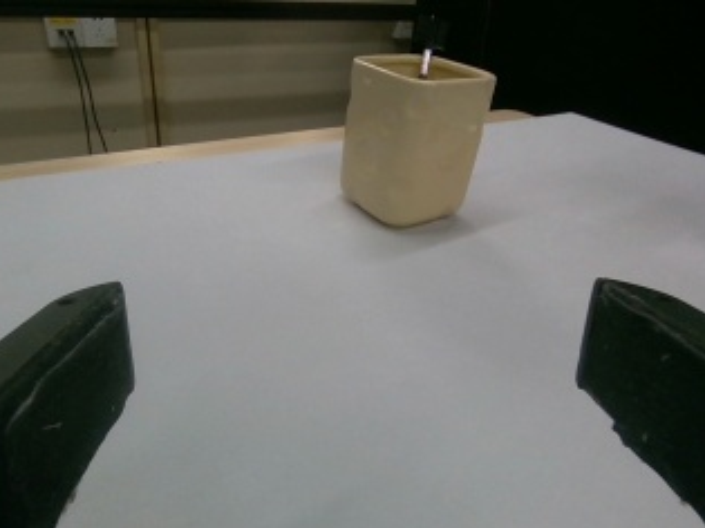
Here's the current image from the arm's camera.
A grasp on the cup at (415, 139) requires a jaw opening of about 3.8 inches.
From the lens, the cup at (415, 139) is about 12.7 inches away.
